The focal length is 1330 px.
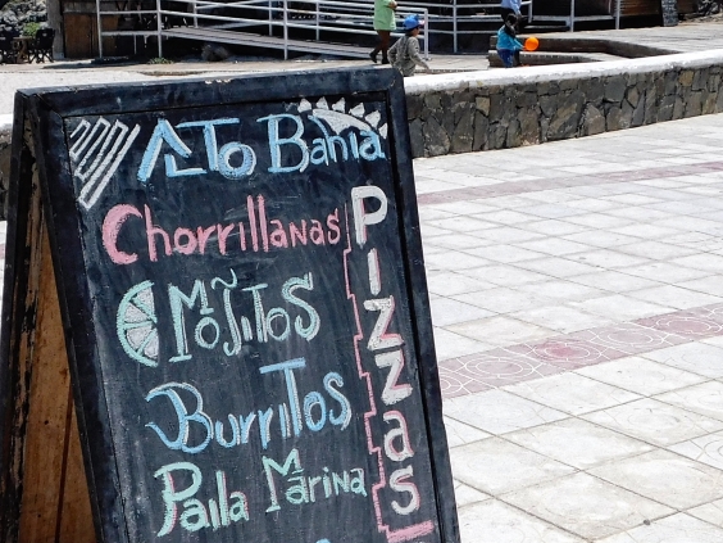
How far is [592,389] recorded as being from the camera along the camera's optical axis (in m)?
5.64

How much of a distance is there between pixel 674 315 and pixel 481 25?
18.9 m

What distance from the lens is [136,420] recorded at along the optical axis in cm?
277

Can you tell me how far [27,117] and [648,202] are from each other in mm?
7644

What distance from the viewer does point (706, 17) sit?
1146 inches

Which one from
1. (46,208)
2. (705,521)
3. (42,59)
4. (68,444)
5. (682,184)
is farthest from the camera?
(42,59)

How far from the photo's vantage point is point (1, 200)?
28.8 feet

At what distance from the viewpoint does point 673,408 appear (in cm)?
541

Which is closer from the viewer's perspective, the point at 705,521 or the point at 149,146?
the point at 149,146

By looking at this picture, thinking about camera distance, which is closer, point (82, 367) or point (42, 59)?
point (82, 367)

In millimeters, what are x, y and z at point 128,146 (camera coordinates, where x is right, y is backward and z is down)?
(-490, -2796, -262)

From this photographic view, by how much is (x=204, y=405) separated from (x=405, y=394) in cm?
57

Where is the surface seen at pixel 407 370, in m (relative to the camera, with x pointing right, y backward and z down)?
(0.11, -3.25, 0.24)

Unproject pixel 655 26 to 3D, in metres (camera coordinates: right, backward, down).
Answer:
(5.64, -26.83, -4.71)

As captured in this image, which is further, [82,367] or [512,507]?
[512,507]

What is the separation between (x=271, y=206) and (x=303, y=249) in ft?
0.43

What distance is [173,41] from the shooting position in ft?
87.4

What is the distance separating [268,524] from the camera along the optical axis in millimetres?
2962

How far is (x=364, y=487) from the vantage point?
314 centimetres

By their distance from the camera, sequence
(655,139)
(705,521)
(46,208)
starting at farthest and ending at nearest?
(655,139), (705,521), (46,208)

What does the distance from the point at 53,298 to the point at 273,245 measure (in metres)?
0.52

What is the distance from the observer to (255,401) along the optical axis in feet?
9.76

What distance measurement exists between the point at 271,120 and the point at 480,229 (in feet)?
19.3
